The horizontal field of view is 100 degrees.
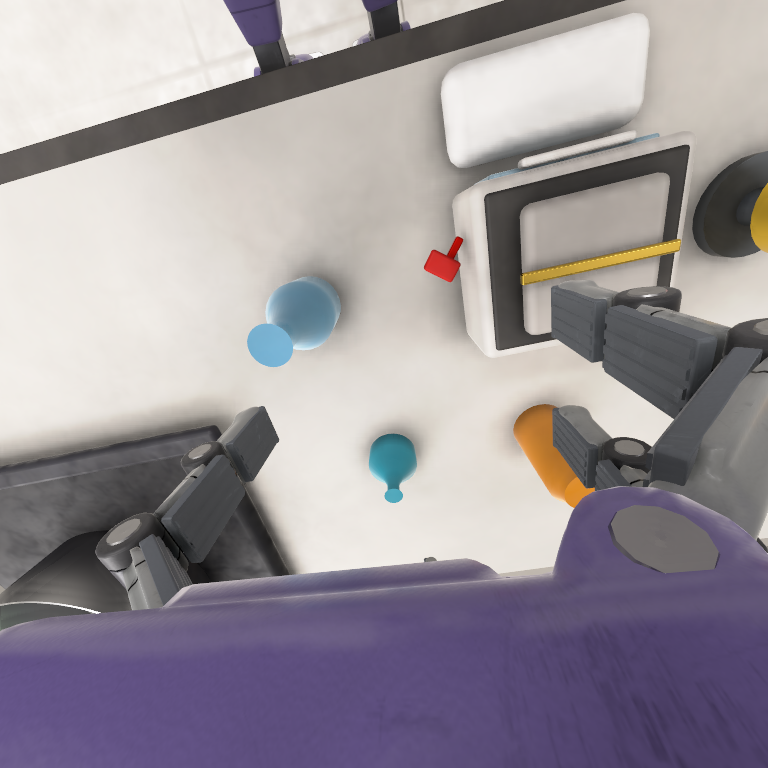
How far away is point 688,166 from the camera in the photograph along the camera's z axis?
257 mm

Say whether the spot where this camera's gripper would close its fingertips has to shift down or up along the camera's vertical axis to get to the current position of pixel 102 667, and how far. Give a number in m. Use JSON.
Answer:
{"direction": "down", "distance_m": 0.019}

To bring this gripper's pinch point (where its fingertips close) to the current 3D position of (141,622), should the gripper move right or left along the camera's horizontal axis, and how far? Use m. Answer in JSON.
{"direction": "left", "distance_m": 0.034}

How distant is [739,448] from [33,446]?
2.436ft

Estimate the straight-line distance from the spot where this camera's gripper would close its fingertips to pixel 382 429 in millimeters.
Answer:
334

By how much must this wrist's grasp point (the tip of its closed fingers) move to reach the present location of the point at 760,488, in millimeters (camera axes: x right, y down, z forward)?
(36, 5, -108)

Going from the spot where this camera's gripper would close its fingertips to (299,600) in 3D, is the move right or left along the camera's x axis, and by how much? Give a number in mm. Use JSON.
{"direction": "left", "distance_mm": 17}

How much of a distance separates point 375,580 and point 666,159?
1.205ft

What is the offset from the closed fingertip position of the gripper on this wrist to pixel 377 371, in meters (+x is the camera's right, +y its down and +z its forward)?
(-0.017, -0.024, 0.289)

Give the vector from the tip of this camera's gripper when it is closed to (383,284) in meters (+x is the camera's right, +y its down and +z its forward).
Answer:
(-0.009, -0.127, 0.241)

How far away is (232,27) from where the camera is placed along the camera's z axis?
922mm

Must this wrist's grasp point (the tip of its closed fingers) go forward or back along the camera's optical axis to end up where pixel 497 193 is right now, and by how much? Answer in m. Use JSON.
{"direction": "forward", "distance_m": 0.116}

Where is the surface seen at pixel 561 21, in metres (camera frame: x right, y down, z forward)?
(0.160, -0.328, 0.290)

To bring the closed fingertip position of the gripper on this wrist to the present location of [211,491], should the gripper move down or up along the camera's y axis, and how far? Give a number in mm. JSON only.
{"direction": "down", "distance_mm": 30}

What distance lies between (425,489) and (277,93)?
52.9 cm

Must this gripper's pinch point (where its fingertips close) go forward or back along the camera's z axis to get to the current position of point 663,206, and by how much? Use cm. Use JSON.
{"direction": "forward", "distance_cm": 10.2}

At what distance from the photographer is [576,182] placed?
25.9 centimetres

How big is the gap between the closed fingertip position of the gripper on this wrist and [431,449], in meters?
0.360

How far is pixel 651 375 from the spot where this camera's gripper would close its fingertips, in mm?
90

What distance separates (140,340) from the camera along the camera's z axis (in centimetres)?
42.0
